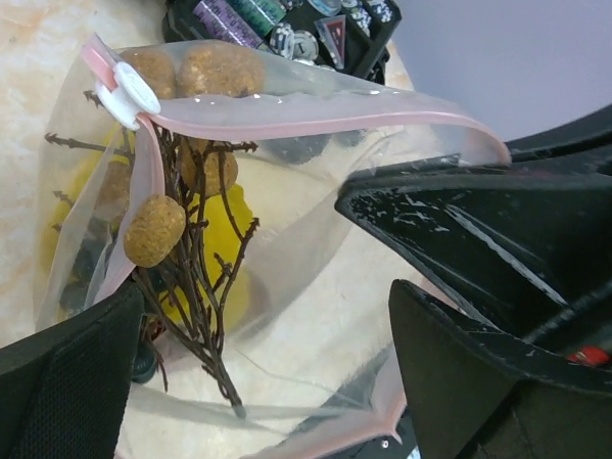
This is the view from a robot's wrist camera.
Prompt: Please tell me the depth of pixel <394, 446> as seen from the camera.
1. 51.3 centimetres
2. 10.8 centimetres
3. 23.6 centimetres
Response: 1.

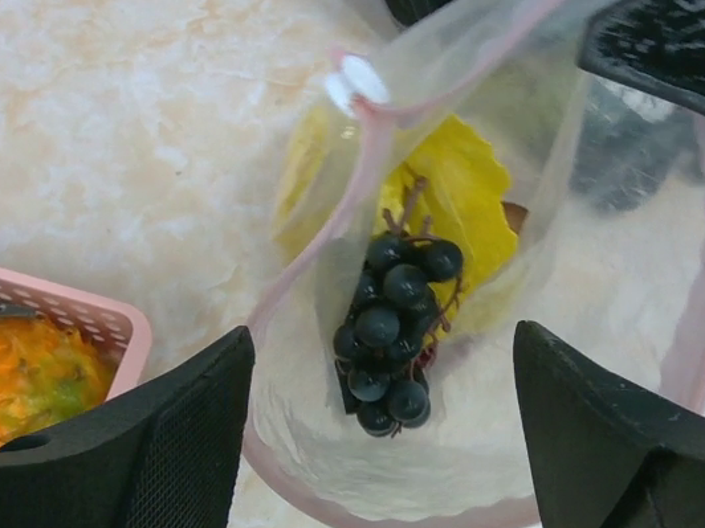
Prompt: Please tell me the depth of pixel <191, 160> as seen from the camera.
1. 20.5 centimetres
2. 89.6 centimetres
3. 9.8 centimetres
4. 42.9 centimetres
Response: 4.

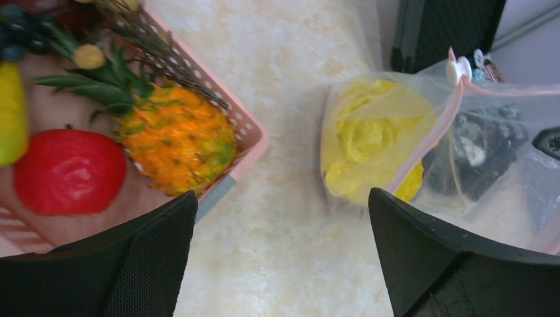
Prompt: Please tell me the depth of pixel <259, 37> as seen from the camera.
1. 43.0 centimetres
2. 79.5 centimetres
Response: 1.

